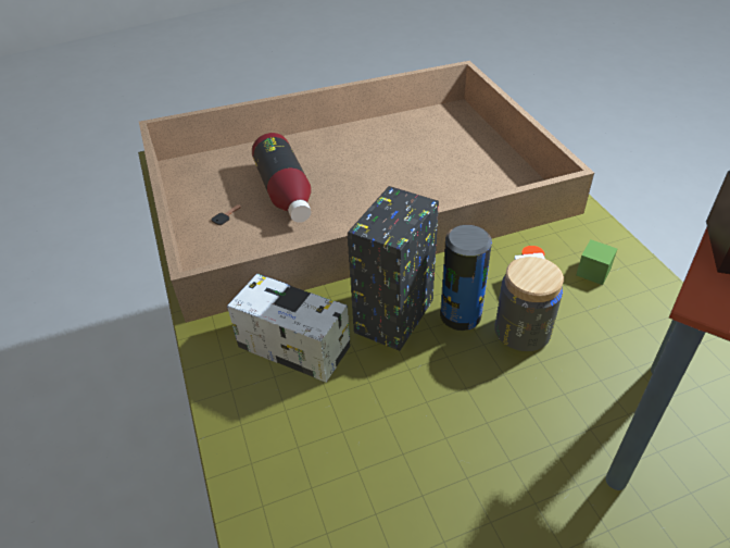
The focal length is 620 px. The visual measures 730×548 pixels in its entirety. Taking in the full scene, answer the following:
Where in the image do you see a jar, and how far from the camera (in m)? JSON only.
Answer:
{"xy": [528, 303], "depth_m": 0.692}

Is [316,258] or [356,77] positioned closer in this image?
[316,258]

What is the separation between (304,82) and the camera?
2.837 m

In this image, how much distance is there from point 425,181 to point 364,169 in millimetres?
106

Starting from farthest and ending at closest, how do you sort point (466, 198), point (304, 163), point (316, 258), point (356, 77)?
1. point (356, 77)
2. point (304, 163)
3. point (466, 198)
4. point (316, 258)

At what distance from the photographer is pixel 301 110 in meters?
1.103

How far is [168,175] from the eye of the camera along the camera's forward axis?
1.042 meters

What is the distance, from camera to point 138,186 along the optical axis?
2.278 meters

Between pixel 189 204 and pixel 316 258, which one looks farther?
pixel 189 204

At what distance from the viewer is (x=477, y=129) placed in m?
1.121

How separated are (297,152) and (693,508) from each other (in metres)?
0.788

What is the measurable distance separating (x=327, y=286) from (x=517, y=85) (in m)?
2.232

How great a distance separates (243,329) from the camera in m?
0.738

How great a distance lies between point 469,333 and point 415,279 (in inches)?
4.42

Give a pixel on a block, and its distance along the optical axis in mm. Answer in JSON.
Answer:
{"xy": [596, 261], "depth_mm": 809}

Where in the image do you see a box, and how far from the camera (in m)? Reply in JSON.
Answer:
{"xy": [290, 326], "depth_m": 0.694}

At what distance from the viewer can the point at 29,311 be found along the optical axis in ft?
6.038

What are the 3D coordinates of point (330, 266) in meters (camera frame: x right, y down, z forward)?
(-0.045, -0.009, 0.829)

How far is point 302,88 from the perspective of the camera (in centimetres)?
279.2

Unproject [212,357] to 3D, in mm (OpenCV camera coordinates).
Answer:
(-184, 100, 763)
